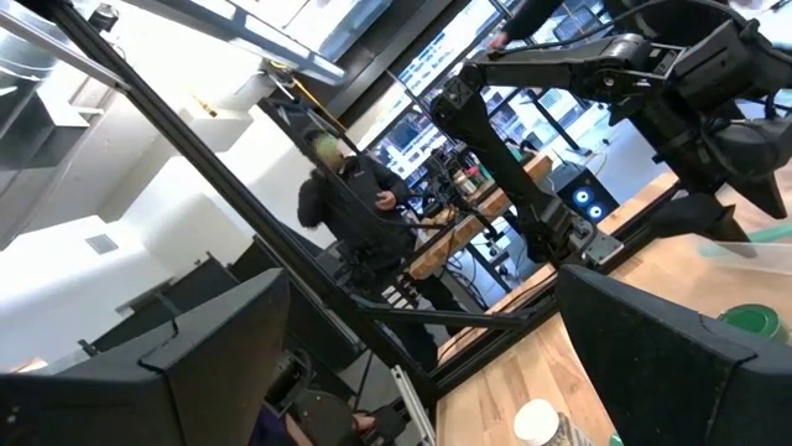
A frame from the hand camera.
the green-lidded jar at (x=755, y=317) depth	30.4cm
planar end effector move to the green-lidded jar at (x=755, y=317)	26.4cm right / 12.1cm down
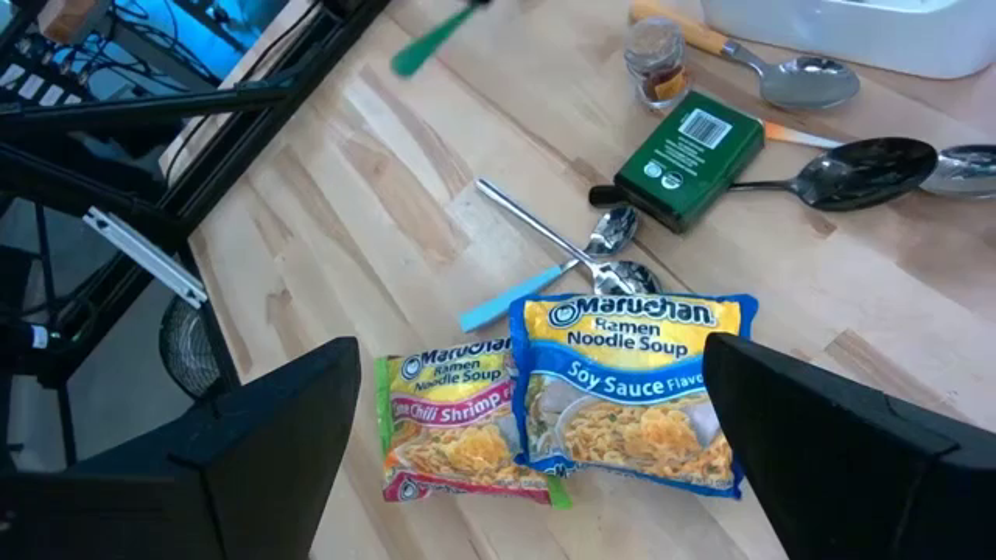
the spice jar depth	33.9cm
planar end effector move to the spice jar	9.6cm right / 8.5cm up
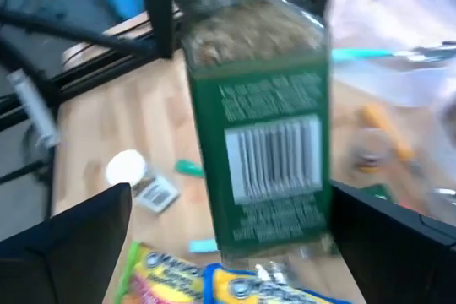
the green box at (x=261, y=102) depth	7.9cm
planar end effector move to the green box at (x=261, y=102)	0.5cm right / 4.1cm up
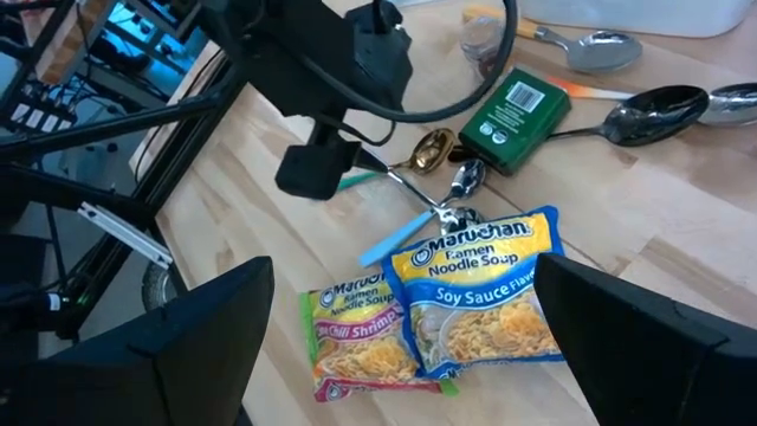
the green box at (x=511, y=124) depth	33.1cm
planar end effector move to the green box	10.5cm right / 0.8cm up
